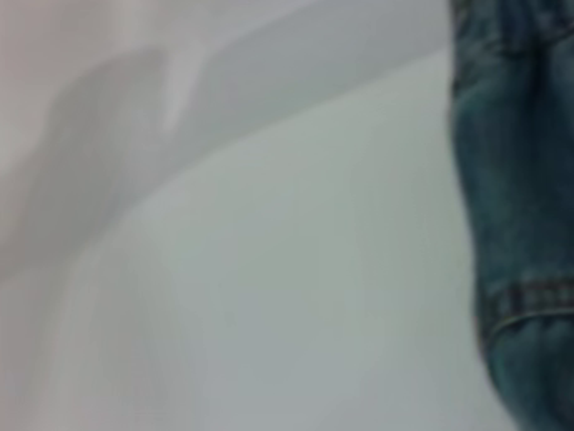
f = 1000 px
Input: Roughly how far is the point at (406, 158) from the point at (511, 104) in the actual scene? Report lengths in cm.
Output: 4 cm
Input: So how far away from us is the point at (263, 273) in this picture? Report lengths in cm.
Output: 35 cm
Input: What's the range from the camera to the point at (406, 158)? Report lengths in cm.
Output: 34 cm
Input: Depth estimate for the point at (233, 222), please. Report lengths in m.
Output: 0.37 m
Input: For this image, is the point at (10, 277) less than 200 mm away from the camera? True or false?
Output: false
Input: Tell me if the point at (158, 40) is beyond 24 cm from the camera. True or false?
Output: true
